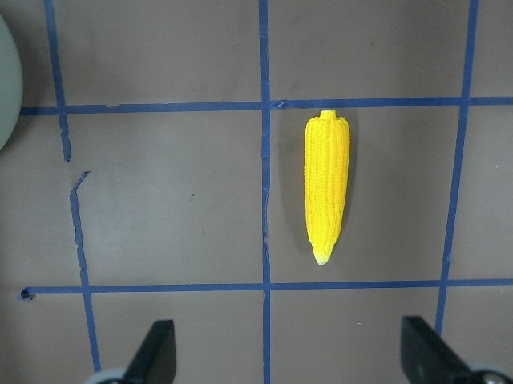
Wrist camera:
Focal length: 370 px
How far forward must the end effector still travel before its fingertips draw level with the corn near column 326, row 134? The corn near column 326, row 134 is 10.1 inches ahead.
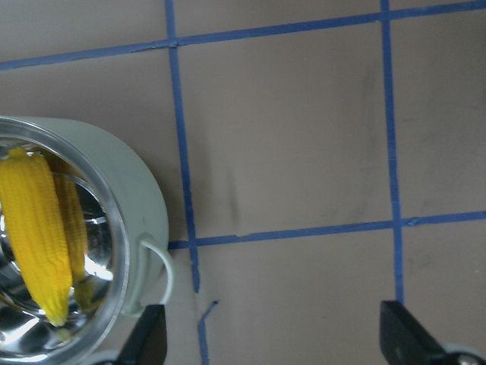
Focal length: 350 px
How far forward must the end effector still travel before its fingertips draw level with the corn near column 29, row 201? The corn near column 29, row 201 is 6.1 inches ahead.
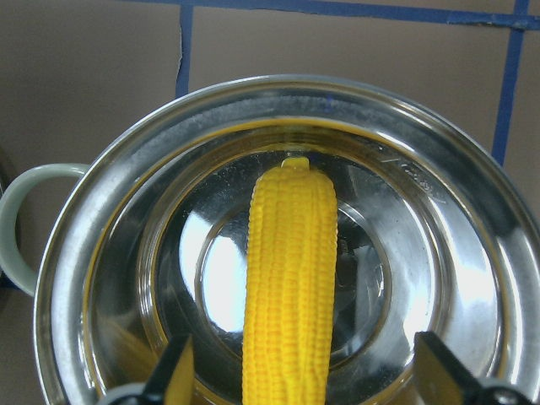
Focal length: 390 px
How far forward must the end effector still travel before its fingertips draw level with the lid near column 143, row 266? The lid near column 143, row 266 is 3.1 inches ahead.
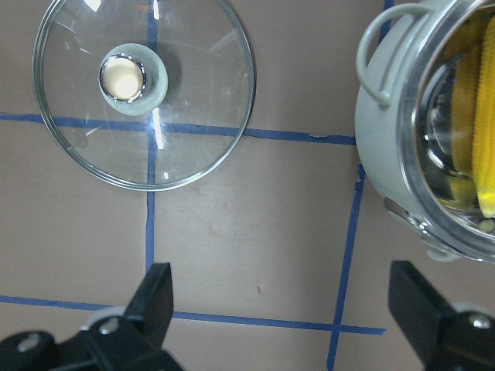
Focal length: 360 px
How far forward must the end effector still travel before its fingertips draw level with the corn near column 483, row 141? The corn near column 483, row 141 is 7.2 inches ahead.
